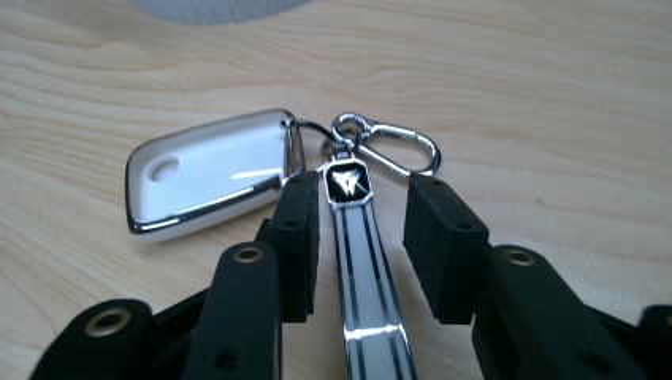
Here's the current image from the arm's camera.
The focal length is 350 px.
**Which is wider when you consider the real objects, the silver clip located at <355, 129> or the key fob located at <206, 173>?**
key fob

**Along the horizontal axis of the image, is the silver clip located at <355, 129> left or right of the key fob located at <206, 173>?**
right

